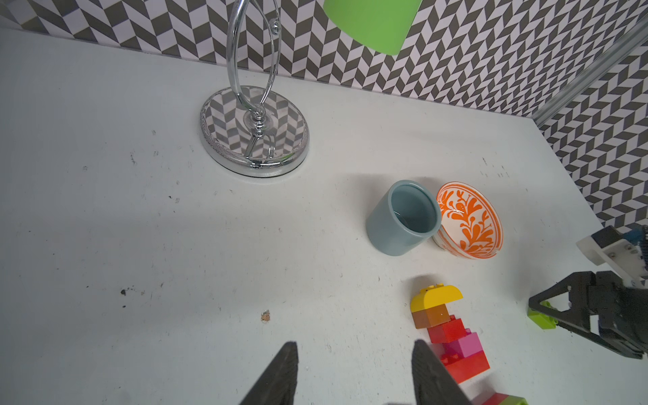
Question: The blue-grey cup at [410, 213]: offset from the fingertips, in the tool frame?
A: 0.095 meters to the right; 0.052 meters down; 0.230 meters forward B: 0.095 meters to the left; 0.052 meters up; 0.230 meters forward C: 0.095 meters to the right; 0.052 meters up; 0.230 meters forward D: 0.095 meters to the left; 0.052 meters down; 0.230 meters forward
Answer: A

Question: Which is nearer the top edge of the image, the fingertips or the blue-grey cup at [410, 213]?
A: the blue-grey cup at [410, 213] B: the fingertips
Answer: A

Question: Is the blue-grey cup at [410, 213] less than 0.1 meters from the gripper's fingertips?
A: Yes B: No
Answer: B

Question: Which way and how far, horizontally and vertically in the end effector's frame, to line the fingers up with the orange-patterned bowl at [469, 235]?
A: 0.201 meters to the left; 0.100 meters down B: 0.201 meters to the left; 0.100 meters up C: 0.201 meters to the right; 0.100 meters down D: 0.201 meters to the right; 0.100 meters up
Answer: C

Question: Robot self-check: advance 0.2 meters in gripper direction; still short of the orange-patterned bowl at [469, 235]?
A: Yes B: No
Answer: A

